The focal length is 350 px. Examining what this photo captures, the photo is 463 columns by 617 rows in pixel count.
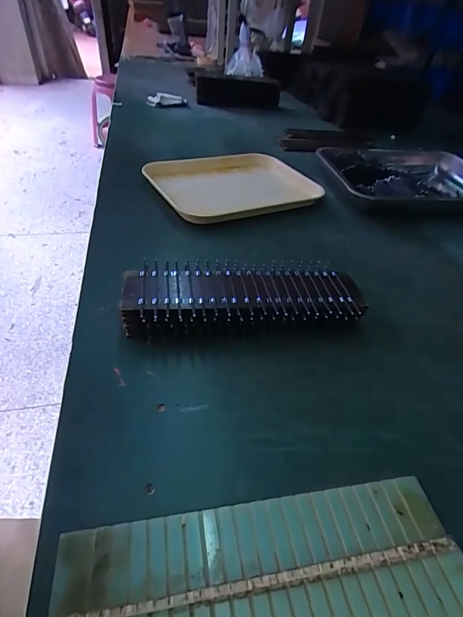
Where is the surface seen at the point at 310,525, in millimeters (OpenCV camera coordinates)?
(57, 156, 253)

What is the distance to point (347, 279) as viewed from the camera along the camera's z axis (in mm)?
430

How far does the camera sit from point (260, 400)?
1.090 feet

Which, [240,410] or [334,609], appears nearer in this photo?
[334,609]

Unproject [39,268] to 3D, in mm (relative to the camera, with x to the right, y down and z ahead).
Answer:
(-865, -180, 1587)

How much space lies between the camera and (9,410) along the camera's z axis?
3.558 feet

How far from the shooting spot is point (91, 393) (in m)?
0.32

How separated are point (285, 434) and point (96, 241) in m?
0.35

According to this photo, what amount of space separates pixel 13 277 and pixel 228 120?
46.31 inches

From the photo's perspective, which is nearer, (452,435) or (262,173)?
(452,435)

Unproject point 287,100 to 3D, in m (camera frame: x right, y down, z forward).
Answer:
(0.201, -0.750, 1.263)

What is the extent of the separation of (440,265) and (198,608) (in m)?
0.54

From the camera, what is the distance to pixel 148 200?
0.60m

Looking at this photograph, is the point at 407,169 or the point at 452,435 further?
the point at 407,169

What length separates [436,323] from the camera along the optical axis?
44.5cm

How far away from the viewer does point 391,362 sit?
387mm

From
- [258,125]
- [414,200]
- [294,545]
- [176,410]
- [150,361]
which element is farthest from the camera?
[258,125]

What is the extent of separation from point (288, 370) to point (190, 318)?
114 millimetres

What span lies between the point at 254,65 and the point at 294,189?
34.15 inches

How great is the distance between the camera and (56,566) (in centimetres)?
22.1

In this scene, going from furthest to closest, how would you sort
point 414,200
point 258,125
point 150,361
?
1. point 258,125
2. point 414,200
3. point 150,361

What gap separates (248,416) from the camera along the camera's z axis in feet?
1.05

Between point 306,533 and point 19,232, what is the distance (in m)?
1.97
